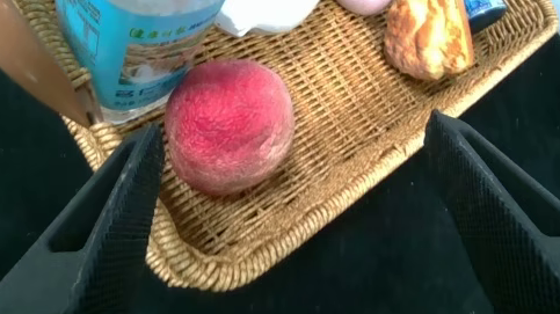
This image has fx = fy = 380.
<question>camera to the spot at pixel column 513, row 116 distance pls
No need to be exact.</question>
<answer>About 0.38 m.</answer>
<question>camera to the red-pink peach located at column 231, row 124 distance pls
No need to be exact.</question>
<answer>About 0.18 m.</answer>
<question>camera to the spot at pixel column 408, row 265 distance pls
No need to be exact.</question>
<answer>About 0.27 m.</answer>
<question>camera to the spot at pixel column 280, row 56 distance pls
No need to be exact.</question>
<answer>About 0.27 m.</answer>
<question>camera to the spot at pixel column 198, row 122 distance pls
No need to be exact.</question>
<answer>About 0.18 m.</answer>
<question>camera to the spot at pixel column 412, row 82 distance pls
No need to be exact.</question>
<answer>About 0.31 m.</answer>
